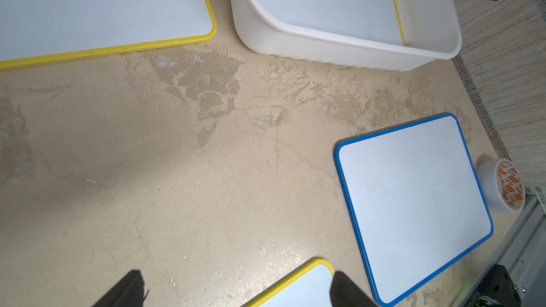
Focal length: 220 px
The white storage box at (326, 43) appears at a camera distance of 25.6cm.
Getting the TCP in line with the white storage box at (326, 43) takes 9.9cm right and 8.3cm up.
To aim the arm at the yellow-rimmed whiteboard at (15, 17), jog it 20.9cm left and 10.4cm up.
To reach the blue-rimmed board at (408, 177), the hand has to go right.
Projected onto the approach axis, the distance from the fingertips to the blue-rimmed board at (408, 177) comes to 23.0cm.
The fingertips would draw level with the yellow-rimmed whiteboard at (15, 17) after a forward move of 17.6cm.
